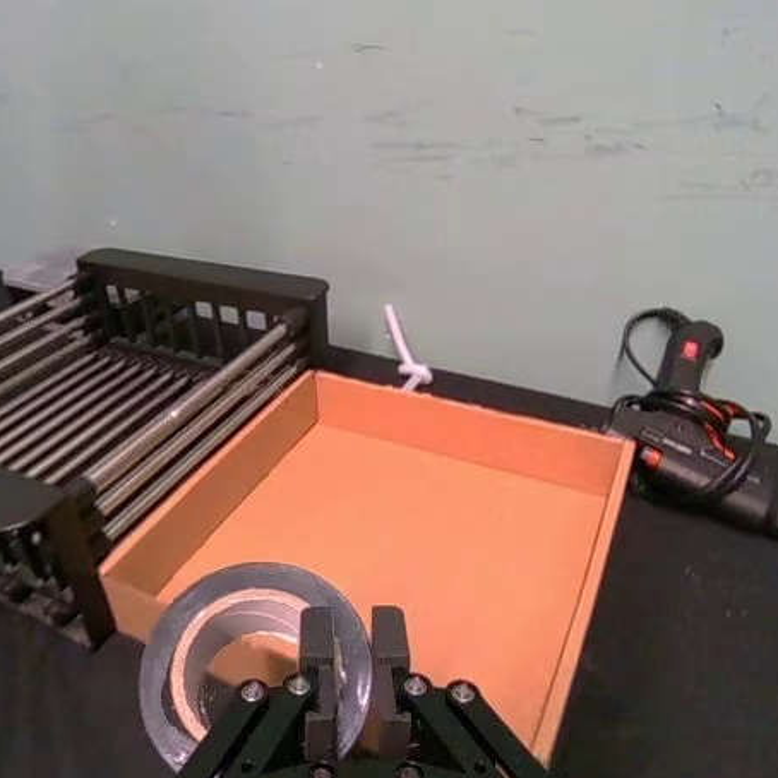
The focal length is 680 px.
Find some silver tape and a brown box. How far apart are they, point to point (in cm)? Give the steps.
Silver tape: pixel (252, 598), depth ≈ 18.6 cm
Brown box: pixel (463, 514), depth ≈ 37.6 cm
Difference across the image ≈ 9.6 cm
Depth difference = 37.6 − 18.6 = 19.0 cm
Total distance = √(difference across the image² + depth difference²) = √(9.6² + 19.0²) = 21.3 cm
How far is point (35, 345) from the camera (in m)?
0.485
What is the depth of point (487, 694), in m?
0.282
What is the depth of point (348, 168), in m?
0.478
